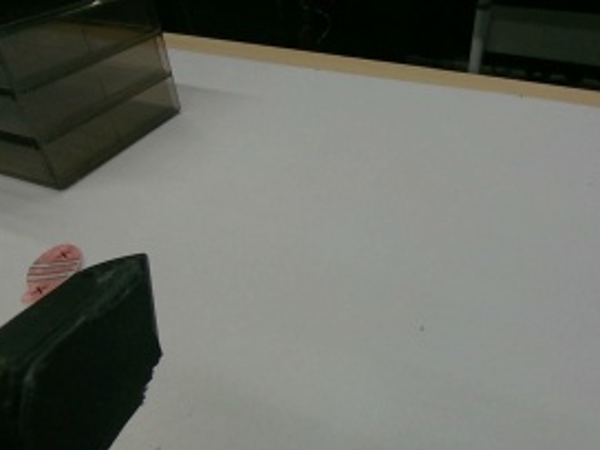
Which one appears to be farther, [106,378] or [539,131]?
[539,131]

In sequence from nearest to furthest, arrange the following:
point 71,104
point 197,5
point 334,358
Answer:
point 334,358 → point 71,104 → point 197,5

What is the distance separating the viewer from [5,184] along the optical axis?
35.7 cm

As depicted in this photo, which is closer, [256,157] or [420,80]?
[256,157]

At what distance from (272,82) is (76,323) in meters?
0.428

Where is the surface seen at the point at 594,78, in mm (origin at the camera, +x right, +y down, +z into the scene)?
(1012, -505, 1564)

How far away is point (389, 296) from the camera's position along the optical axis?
0.783 ft

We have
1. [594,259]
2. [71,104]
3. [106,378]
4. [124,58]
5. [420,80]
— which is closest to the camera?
[106,378]

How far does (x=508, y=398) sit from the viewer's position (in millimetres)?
189

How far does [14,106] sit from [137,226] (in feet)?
0.336

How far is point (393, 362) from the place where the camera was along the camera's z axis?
208mm

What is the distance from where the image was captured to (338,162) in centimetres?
34.5

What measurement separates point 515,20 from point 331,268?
1478 millimetres

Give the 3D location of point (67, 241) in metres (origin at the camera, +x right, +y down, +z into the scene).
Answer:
(-0.137, 0.010, 0.298)

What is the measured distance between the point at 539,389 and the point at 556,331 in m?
0.034

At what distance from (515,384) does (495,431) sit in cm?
2.4

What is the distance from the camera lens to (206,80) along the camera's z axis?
0.479 metres

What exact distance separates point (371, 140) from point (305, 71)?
153 millimetres

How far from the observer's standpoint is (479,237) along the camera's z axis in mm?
268

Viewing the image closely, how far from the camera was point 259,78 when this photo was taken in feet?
1.565

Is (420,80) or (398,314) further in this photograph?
(420,80)

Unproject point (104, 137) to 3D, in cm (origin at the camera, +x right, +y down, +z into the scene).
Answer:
(-14.0, -6.3, 36.3)

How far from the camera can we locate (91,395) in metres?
0.066
